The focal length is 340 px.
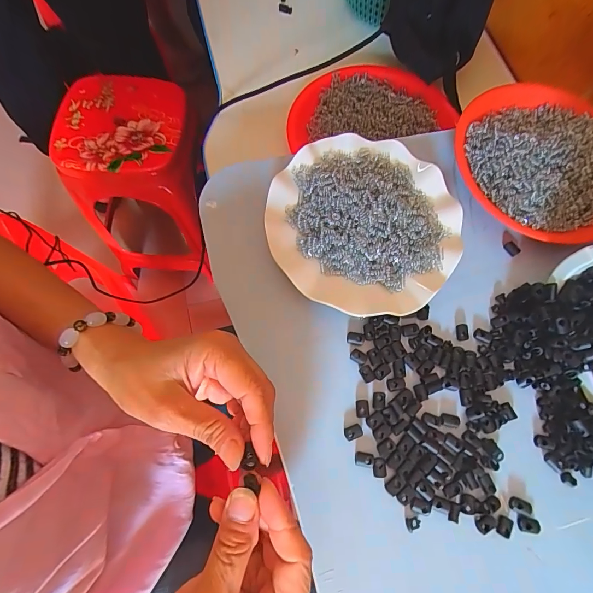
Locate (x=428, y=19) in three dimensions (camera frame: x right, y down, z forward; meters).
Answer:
(0.179, -0.367, 0.467)

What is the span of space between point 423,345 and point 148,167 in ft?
2.079

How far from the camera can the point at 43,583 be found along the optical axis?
0.690 feet

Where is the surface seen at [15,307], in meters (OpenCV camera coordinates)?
(-0.221, 0.010, 0.284)

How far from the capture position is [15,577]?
0.193 metres

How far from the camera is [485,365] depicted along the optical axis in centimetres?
29.5

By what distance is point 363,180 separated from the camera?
327 millimetres

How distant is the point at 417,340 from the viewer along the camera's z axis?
30.6 centimetres

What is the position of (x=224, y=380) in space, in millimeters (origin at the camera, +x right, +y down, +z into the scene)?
(-43, 52, 211)

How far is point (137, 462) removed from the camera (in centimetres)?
33.0

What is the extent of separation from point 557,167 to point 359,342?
0.269 metres

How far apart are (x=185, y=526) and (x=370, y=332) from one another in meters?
0.273

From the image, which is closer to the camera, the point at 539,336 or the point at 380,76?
the point at 539,336

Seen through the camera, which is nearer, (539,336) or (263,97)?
(539,336)

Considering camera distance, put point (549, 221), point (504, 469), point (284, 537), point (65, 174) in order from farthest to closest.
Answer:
1. point (65, 174)
2. point (549, 221)
3. point (504, 469)
4. point (284, 537)

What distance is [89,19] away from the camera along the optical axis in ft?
3.262

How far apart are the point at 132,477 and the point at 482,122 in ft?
1.636

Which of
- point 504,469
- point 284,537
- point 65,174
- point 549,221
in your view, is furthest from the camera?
point 65,174

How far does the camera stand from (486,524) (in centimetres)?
25.2

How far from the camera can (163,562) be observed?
316 mm

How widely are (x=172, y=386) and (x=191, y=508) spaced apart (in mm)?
220

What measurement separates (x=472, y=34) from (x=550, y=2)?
0.118 metres
